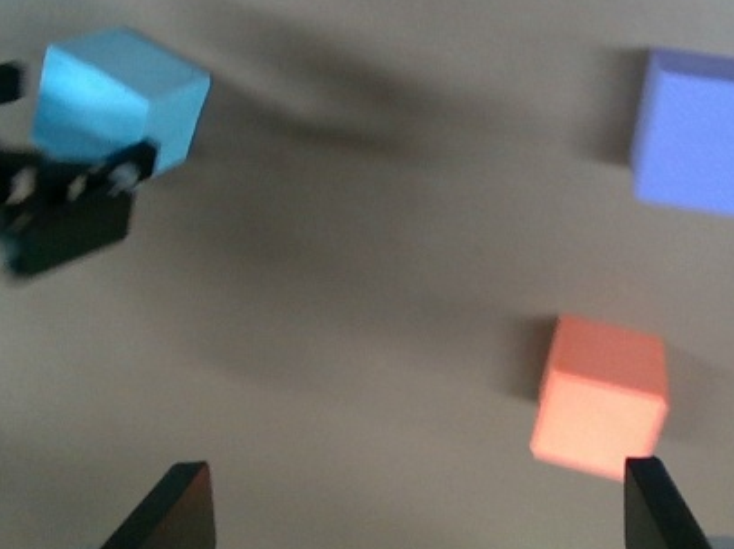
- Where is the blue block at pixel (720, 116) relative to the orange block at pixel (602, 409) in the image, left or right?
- Right
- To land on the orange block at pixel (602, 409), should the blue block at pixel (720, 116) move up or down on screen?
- Down
